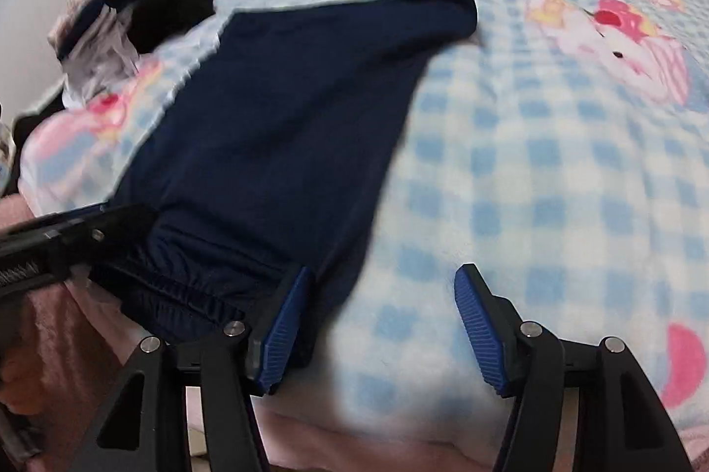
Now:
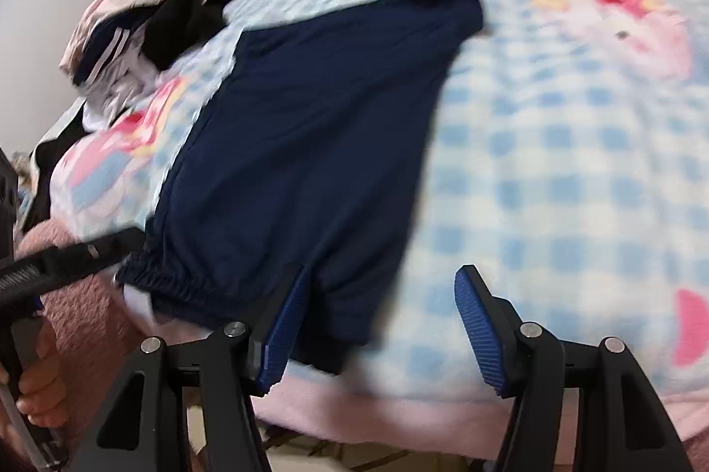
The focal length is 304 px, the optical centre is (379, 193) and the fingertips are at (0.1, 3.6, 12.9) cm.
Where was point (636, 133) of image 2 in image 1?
[630, 153]
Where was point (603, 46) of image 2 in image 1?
[597, 64]
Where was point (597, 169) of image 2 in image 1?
[586, 185]
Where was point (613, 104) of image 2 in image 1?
[606, 121]
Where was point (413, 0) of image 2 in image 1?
out of view
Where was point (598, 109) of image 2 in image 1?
[590, 125]
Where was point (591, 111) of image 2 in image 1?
[582, 127]
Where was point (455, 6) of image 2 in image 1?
[446, 9]
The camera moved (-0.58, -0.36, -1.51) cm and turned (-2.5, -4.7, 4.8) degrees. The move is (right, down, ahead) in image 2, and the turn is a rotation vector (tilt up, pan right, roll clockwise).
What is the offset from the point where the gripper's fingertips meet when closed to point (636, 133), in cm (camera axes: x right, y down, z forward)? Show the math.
In image 1: (630, 153)
Lens distortion: too large to triangulate
Depth ≈ 11.0 cm
Right of the camera ≈ 13.0 cm
Down from the camera ≈ -3.0 cm
Offset = (right, down, depth) − fingertips = (13.0, -3.0, 11.0) − (0.1, 3.6, 12.9) = (12.9, -6.6, -1.9) cm
Between the fingers? no
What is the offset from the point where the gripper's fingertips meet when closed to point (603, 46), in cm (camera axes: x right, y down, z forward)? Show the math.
In image 1: (597, 64)
Lens distortion: too large to triangulate
Depth ≈ 15.4 cm
Right of the camera ≈ 16.1 cm
Down from the camera ≈ -10.5 cm
Offset = (right, down, depth) − fingertips = (16.1, -10.5, 15.4) − (0.1, 3.6, 12.9) = (16.0, -14.1, 2.5) cm
Between the fingers? no
